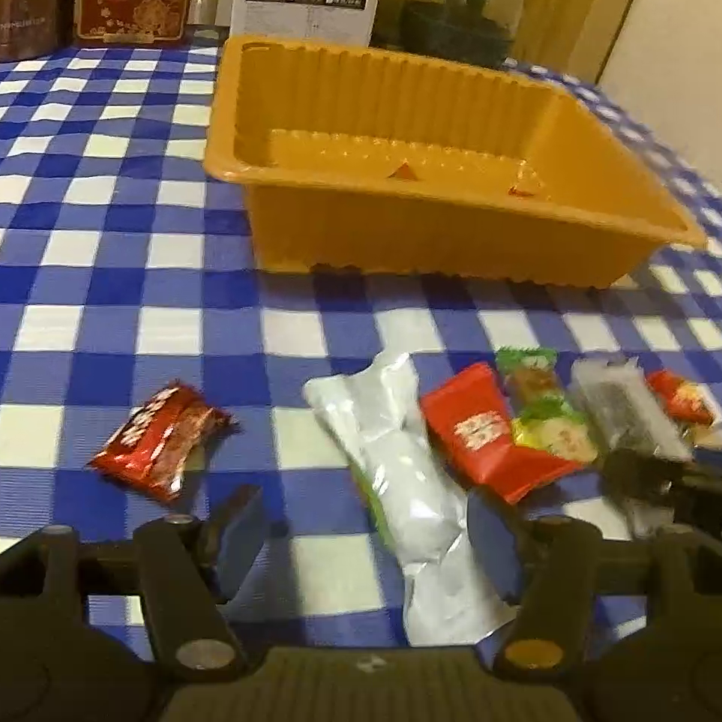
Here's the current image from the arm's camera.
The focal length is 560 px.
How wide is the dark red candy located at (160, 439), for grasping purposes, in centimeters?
3.2 centimeters

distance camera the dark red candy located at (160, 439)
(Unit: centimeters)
17.9 centimeters

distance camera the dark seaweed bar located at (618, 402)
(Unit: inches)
9.2 inches

